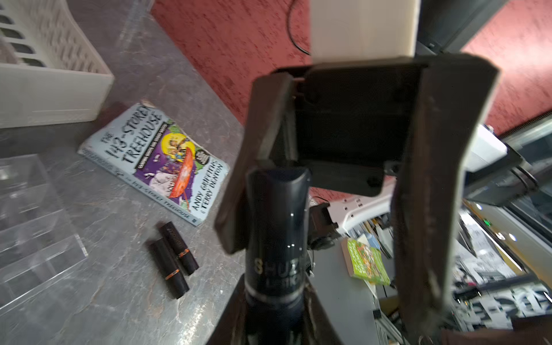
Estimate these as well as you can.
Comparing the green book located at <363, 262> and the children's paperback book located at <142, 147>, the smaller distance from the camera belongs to the children's paperback book.
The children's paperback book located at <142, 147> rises 3.8 centimeters from the table.
